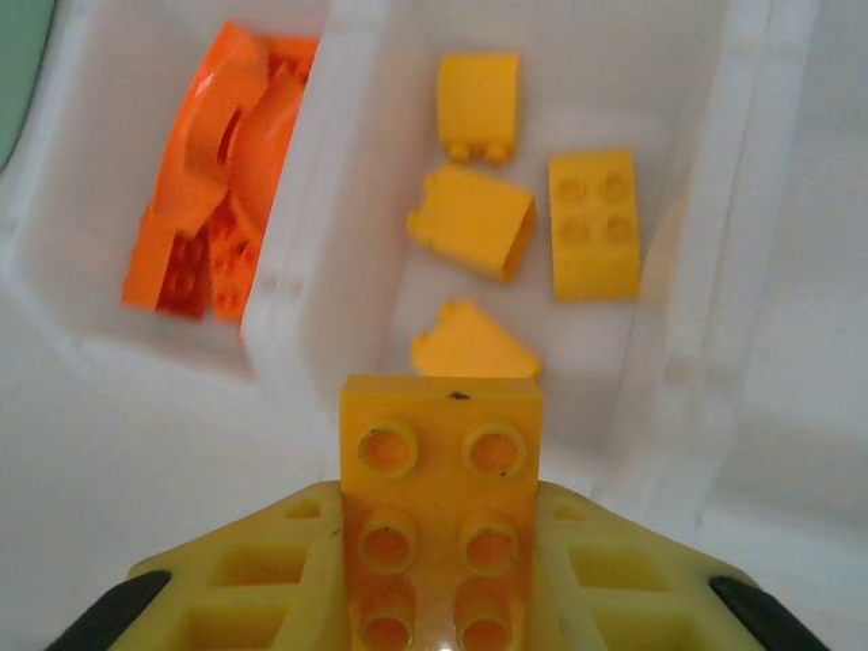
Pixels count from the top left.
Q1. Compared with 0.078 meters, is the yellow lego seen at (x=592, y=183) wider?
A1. no

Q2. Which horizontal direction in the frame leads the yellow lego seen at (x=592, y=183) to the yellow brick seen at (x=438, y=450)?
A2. left

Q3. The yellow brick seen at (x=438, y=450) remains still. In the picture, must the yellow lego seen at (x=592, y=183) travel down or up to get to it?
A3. down

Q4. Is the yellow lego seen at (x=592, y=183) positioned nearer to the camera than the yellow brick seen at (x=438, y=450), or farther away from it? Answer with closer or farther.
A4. farther

